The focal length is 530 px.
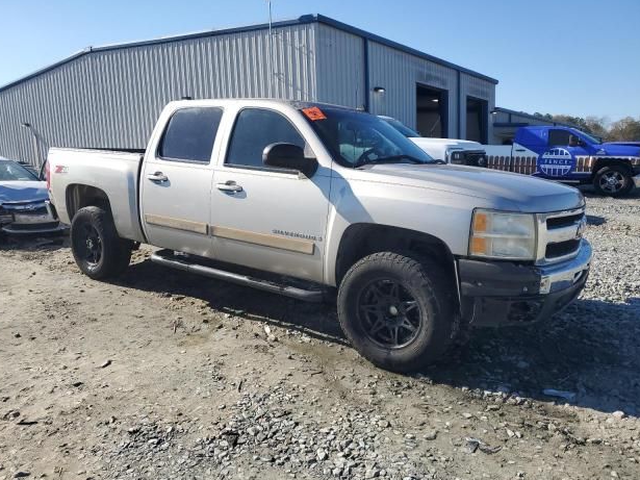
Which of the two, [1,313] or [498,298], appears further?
[1,313]

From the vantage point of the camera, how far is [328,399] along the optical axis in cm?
353

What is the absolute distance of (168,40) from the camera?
1829 centimetres

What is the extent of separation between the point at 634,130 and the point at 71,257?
210 ft

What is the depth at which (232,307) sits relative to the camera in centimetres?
541

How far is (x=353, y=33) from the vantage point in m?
16.8

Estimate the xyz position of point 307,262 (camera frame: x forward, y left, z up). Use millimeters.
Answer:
(4286, 101, -184)

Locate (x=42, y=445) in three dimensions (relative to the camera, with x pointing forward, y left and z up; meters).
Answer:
(3.02, 1.57, -1.16)

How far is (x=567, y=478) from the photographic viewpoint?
2694mm

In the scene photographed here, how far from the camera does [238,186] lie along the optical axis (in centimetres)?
460

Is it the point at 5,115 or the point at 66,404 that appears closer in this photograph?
the point at 66,404

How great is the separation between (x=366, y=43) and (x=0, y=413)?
16.4 meters

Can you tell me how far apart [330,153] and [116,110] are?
18.8 metres

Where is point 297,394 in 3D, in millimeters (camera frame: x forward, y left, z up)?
(3597, 155, -1039)

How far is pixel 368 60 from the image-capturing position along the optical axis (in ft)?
58.1

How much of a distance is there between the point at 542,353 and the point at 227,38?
50.5 ft

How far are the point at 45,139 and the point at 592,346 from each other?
24.8 m

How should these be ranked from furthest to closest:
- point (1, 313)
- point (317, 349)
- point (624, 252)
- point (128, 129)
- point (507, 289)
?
point (128, 129), point (624, 252), point (1, 313), point (317, 349), point (507, 289)

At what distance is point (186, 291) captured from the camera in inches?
237

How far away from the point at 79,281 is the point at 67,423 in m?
3.49

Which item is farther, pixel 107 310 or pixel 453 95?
pixel 453 95

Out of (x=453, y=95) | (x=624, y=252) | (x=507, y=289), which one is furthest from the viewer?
(x=453, y=95)

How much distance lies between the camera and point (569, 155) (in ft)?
50.8
